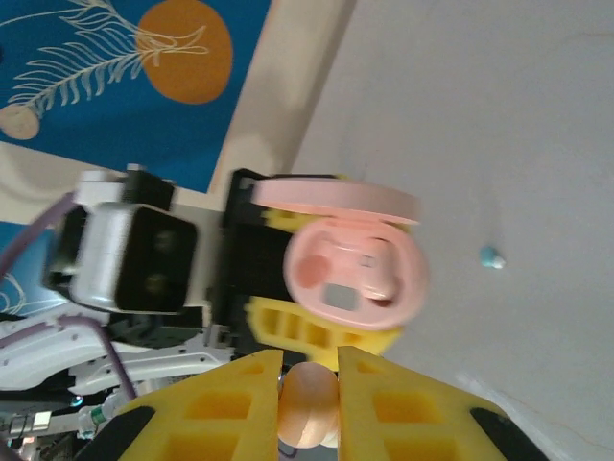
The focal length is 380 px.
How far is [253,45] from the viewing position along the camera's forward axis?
2.206ft

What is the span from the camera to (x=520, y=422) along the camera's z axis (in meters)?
0.34

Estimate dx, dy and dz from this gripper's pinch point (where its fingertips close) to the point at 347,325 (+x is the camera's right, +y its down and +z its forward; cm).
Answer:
(1.5, 0.2, 4.7)

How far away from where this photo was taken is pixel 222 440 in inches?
2.25

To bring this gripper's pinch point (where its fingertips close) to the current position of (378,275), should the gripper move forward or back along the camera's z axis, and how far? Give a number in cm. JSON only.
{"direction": "forward", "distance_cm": 3.7}

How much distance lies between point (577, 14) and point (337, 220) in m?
0.40

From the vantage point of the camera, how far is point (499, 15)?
1.449ft

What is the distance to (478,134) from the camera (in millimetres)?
435

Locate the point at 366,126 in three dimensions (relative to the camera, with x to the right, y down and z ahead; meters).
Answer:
(0.099, -0.161, 0.591)

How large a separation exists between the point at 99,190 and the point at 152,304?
5.8cm

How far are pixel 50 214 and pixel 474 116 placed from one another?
43.7 cm

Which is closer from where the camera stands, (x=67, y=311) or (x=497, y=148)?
(x=67, y=311)

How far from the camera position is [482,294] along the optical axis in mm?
396

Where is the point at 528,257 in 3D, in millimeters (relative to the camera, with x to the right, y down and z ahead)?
(220, 28, 366)

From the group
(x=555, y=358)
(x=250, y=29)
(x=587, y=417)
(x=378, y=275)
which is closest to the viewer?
(x=378, y=275)

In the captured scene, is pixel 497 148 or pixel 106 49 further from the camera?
pixel 106 49

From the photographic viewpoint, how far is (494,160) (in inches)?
16.27

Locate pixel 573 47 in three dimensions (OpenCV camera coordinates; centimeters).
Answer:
(26.7, -18.0, 37.0)

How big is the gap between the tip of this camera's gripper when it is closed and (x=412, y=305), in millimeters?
49

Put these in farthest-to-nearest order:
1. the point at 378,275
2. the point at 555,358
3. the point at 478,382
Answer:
the point at 478,382 → the point at 555,358 → the point at 378,275

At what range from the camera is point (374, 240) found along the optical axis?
13.7cm

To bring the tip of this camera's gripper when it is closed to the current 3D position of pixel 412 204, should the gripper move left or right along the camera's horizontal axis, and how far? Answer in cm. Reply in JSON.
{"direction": "right", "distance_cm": 3.1}

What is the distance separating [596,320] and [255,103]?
0.61 m

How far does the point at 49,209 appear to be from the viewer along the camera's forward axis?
7.15 inches

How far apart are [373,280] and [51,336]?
32.5 centimetres

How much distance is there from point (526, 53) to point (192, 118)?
20.15 inches

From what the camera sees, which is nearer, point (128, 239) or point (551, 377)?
point (128, 239)
